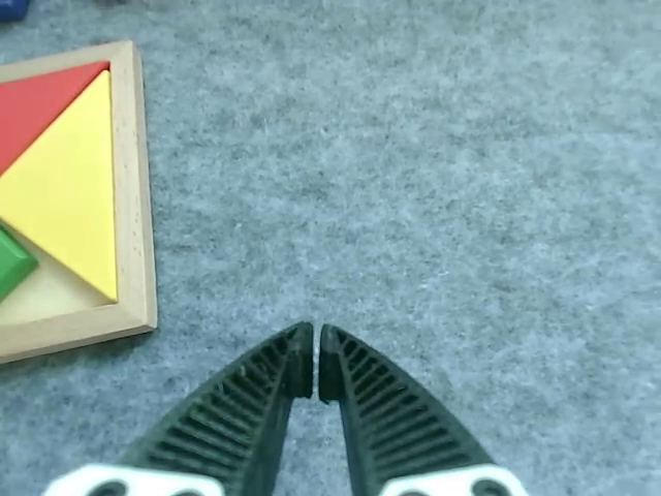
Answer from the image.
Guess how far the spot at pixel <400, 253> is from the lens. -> 163 mm
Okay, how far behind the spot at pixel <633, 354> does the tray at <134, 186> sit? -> 23 mm
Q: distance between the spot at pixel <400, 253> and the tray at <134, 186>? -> 99 mm
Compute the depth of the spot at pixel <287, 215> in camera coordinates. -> 170 mm
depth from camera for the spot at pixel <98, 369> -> 157 mm
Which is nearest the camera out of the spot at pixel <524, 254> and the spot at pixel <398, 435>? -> The spot at pixel <398, 435>
